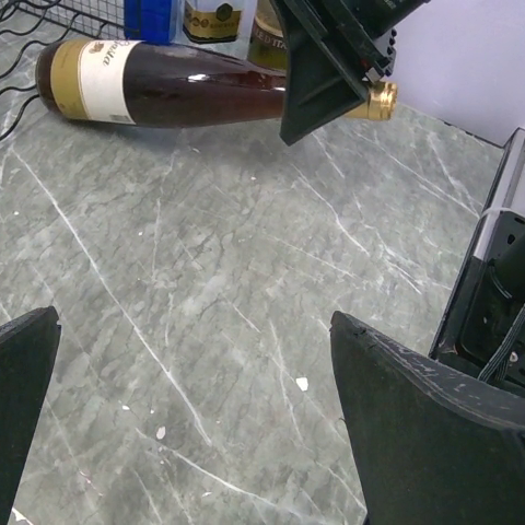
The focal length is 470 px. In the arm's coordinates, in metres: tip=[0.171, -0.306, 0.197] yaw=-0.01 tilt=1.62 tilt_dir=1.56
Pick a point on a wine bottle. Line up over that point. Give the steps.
Wine bottle: pixel (137, 82)
Going straight down, the gripper lands at: (159, 492)
Gap right in the picture: about -0.048 m
Gap up in the picture: about 0.298 m
Picture right, in the arm's axes = (cos(yaw), sin(yaw)) = (cos(-0.01), sin(-0.01)) = (1.000, -0.010)
Picture up, in the arm's axes = (-sin(yaw), cos(yaw)) = (0.010, 1.000)
Move = gap right * picture right + gap up * picture up = -0.048 * (1.000, -0.010) + 0.298 * (0.010, 1.000) = (-0.045, 0.298) m
Target = tip + move = (0.171, -0.306) + (-0.045, 0.298) = (0.126, -0.008) m
Distance to move = sqrt((-0.045)^2 + 0.298^2) = 0.301 m
Already lined up (within 0.02 m)? 0.301 >= 0.02, so no
